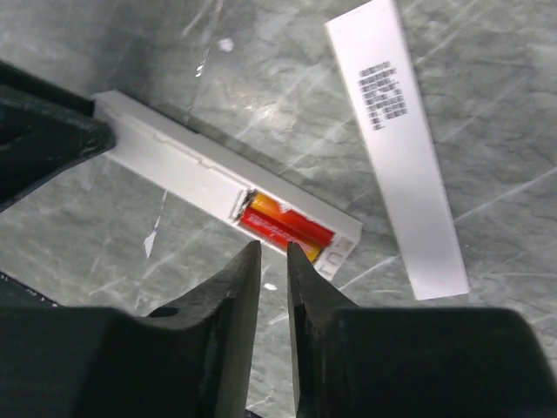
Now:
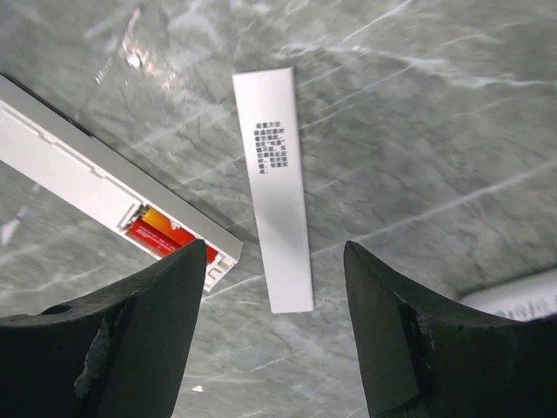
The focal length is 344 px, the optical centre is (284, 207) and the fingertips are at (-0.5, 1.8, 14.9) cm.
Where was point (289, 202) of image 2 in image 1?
[416, 159]
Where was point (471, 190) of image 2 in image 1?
out of view
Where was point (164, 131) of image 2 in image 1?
[265, 111]
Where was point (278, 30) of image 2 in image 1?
out of view
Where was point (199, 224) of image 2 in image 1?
[311, 204]
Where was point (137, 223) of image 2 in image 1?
[247, 211]
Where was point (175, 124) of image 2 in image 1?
[275, 99]
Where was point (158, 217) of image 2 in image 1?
[267, 201]
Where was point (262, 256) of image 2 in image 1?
[394, 232]
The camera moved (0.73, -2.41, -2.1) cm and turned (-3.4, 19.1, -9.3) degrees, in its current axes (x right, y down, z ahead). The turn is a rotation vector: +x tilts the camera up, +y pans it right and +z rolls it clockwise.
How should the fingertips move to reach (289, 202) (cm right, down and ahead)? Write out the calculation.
Same point in image 1: (416, 159)
Lens distortion: small
With the camera's turn undone = (416, 159) rotated by (3.4, -19.1, 9.3) degrees = (303, 154)
Disparity in y = 154 - 202 = -48 px
Pixels from centre = 154 - 207 = -53 px
Depth = (focal length × move down - pixels from centre × move ahead) / disparity = (344 × (-2.41) - (-53) × (-2.1)) / (-48) = (-829.04 - 111.3) / (-48) = -940.34 / (-48) = 19.6 cm
Right of the camera = (x - centre x) × depth / focal length = (289 - 284) × 19.6 / 344 = 0.3 cm
Down from the camera = (y - centre y) × depth / focal length = (202 - 207) × 19.6 / 344 = -0.3 cm
From the fingertips = (right, down, depth) - fingertips = (0.3, -0.3, 19.6) - (-0.5, 1.8, 14.9) = (0.8, -2.1, 4.7) cm
If I closed now, would that point be between the fingertips? no
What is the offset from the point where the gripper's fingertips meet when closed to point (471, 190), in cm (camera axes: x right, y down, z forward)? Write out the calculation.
Same point in image 1: out of view, so can't triangulate
Depth by eye ≈ 18.8 cm
Right of the camera = (x - centre x) × depth / focal length = (471 - 284) × 18.8 / 344 = 10.2 cm
Down from the camera = (y - centre y) × depth / focal length = (190 - 207) × 18.8 / 344 = -0.9 cm
From the fingertips = (right, down, depth) - fingertips = (10.2, -0.9, 18.8) - (-0.5, 1.8, 14.9) = (10.7, -2.7, 3.9) cm
If I closed now, would that point be between the fingertips? no
